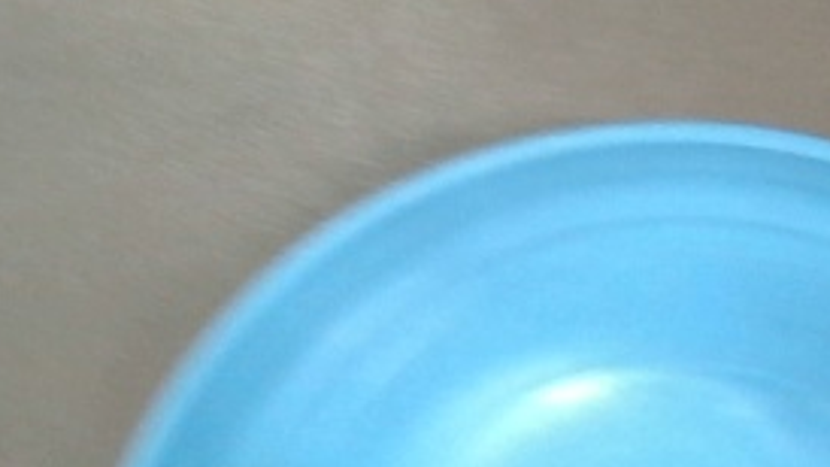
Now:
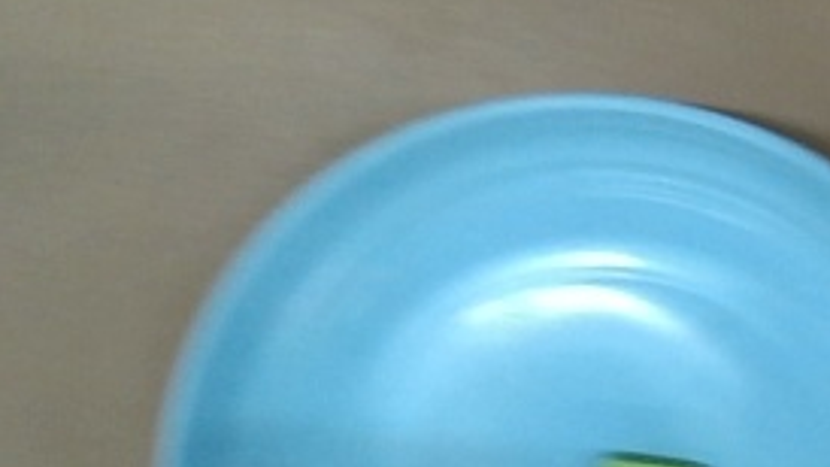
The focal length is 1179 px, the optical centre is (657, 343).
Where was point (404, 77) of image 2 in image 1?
[504, 76]
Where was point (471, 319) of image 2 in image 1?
[545, 399]
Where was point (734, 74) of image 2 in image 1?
out of view
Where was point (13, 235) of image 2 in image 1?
out of view
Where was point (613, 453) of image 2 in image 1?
out of view
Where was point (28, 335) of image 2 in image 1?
out of view
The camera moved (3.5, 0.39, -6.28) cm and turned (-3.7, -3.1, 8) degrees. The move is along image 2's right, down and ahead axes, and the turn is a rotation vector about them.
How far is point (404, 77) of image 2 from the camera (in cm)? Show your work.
Match in image 1: (504, 76)
Lens distortion: small
Without the rotation = (504, 76) rotated by (3.7, 3.1, -8) degrees = (525, 17)
Parallax in x = 525 - 404 = 121 px
Pixels from centre = 525 - 657 = -132 px
Depth = (focal length * move right - pixels from centre * move ahead) / parallax = (1179 * 3.5 - (-132) * (-6.28)) / 121 = (4126.5 - 828.96) / 121 = 3297.54 / 121 = 27.3 cm
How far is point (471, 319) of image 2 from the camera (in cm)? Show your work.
Match in image 1: (545, 399)
Lens distortion: small
Without the rotation = (545, 399) rotated by (3.7, 3.1, -8) degrees = (613, 334)
Parallax in x = 613 - 471 = 142 px
Pixels from centre = 613 - 657 = -44 px
Depth = (focal length * move right - pixels from centre * move ahead) / parallax = (1179 * 3.5 - (-44) * (-6.28)) / 142 = (4126.5 - 276.32) / 142 = 3850.18 / 142 = 27.1 cm
